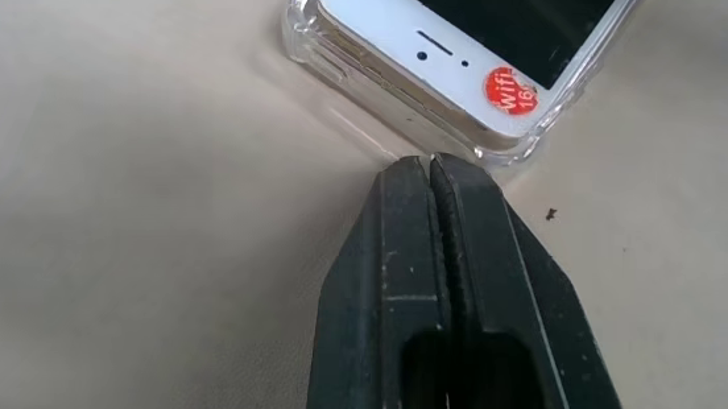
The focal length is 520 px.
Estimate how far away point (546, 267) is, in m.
0.066
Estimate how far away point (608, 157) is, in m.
0.115
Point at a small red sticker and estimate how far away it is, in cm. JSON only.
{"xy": [509, 90], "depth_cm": 10.5}
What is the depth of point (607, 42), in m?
0.115
